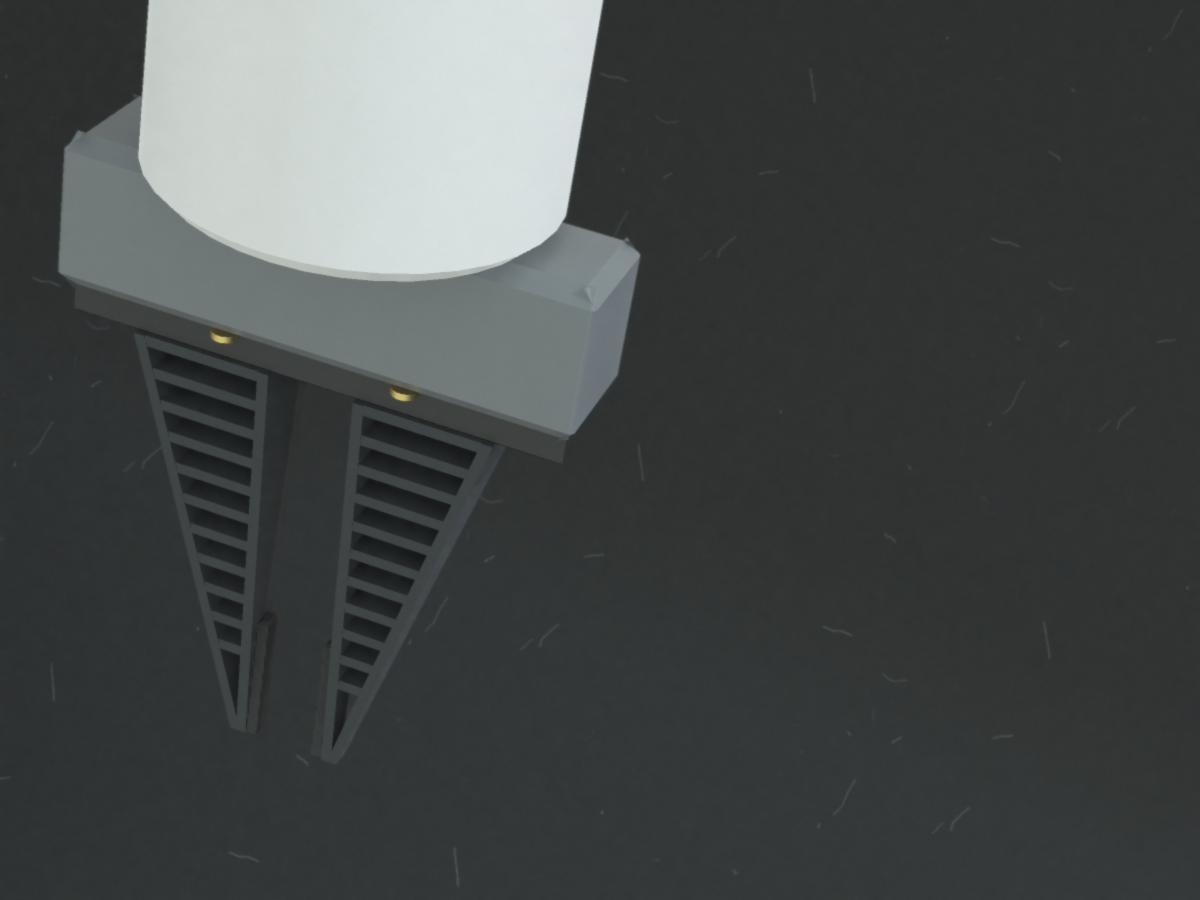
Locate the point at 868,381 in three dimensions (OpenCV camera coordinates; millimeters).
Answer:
(165, -42, 1490)

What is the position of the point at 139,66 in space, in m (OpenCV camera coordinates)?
(-0.292, -0.243, 1.537)

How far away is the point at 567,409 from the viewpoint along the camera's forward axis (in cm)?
40.1

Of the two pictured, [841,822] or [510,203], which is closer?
[510,203]

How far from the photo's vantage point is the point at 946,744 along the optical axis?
1.442 m

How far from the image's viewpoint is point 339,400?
148.9 cm

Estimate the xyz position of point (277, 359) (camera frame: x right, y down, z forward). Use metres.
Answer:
(-0.056, -0.016, 0.420)

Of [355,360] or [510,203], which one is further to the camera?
[355,360]

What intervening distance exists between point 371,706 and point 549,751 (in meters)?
0.110

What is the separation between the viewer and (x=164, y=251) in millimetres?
413

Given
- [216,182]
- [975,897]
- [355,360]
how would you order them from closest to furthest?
[216,182]
[355,360]
[975,897]

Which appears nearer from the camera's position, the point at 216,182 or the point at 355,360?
the point at 216,182

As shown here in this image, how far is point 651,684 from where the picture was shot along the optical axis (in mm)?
1451

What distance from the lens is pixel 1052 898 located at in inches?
56.00

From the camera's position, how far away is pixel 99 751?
1444 mm

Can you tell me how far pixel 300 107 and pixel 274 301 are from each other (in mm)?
54

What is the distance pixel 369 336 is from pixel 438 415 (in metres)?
0.019

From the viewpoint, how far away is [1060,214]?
1512 millimetres

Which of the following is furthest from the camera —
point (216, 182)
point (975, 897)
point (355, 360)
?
point (975, 897)

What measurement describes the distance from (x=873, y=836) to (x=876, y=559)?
0.166 metres

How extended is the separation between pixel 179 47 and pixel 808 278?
1149 mm

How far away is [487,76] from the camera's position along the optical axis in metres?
0.366

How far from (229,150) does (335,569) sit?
1.106 metres
